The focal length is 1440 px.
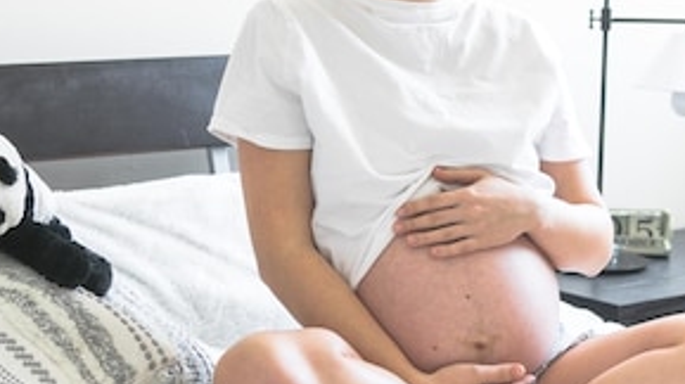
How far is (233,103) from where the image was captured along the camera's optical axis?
1569 mm

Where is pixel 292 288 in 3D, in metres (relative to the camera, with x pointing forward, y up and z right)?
(1.52, -0.10, -0.05)

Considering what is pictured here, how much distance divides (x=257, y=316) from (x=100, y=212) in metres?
0.23

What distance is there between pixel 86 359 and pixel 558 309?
0.52 metres

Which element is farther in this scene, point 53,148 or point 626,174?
point 626,174

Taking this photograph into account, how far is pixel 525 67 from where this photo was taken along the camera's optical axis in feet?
5.52

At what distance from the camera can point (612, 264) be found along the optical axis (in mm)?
2391

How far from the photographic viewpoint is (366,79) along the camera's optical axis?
62.8 inches

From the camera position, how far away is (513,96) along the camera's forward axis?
5.45 ft

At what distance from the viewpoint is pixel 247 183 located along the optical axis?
1573mm

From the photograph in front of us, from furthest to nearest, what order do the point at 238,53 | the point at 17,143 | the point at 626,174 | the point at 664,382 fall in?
the point at 626,174
the point at 17,143
the point at 238,53
the point at 664,382

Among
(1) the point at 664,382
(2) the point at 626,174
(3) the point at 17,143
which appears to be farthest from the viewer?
(2) the point at 626,174

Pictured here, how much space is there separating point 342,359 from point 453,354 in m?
0.17

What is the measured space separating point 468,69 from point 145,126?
58 centimetres

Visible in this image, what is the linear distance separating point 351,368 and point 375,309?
181 millimetres

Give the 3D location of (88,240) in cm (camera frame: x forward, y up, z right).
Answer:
(171, -6, -30)

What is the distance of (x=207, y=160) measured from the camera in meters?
2.18

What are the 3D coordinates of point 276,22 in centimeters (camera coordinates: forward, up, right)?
(159, 19, -7)

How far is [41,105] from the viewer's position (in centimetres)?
197

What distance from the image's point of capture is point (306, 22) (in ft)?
5.27

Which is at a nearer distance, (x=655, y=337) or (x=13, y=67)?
(x=655, y=337)

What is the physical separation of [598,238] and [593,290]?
0.62 m

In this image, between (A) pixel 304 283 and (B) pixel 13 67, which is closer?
(A) pixel 304 283
